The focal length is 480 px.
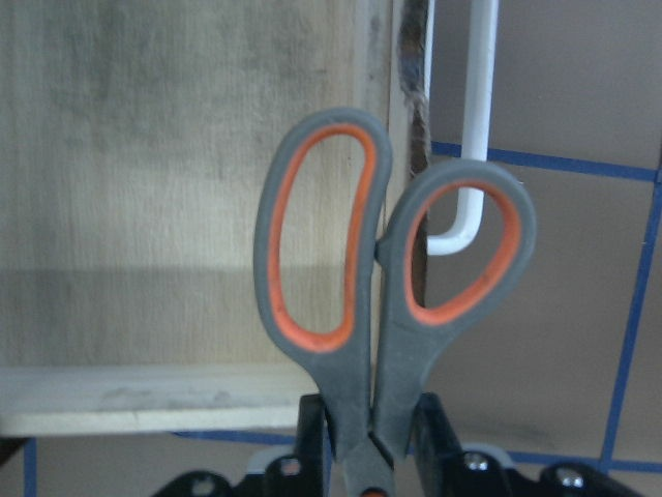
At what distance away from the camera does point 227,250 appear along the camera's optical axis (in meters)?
0.244

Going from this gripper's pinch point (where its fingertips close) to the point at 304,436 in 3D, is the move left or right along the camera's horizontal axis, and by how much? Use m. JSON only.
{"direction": "left", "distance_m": 0.020}

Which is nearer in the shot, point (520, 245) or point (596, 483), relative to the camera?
point (596, 483)

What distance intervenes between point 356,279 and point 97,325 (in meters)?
0.166

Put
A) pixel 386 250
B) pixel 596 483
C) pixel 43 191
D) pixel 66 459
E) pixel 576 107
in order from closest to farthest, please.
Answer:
pixel 596 483
pixel 386 250
pixel 43 191
pixel 576 107
pixel 66 459

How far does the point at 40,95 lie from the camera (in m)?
0.221

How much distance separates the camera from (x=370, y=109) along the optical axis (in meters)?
0.213

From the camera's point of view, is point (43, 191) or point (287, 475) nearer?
point (287, 475)

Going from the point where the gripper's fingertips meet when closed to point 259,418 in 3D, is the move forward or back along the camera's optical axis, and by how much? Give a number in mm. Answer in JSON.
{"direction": "forward", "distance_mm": 50}

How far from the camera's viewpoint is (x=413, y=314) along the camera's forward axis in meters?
0.137

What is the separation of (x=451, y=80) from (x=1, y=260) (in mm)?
305

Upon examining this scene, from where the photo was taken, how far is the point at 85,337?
0.243 metres

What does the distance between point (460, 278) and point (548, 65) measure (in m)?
0.170

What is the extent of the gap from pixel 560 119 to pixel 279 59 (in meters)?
0.235

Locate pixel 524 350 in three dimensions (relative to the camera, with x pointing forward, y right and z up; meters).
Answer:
(0.389, 0.156, -0.081)

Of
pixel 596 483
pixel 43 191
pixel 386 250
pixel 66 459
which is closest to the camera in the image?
pixel 596 483

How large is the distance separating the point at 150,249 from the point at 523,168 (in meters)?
0.275

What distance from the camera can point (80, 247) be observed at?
0.772 ft

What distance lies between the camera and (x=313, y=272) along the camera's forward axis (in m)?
0.252

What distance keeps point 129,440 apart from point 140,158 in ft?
0.856

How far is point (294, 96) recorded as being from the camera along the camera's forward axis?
236 mm

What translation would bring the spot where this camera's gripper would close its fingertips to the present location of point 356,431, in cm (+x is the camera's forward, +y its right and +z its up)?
(-1.7, -0.5, 0.4)

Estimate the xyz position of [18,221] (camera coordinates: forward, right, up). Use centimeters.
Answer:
(23.0, -15.1, 1.4)

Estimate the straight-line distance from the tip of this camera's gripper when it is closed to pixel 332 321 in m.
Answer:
0.099

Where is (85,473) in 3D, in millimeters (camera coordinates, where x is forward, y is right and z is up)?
(389, -201, -182)

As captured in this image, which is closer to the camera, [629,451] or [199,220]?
[199,220]

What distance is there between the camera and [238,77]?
0.758ft
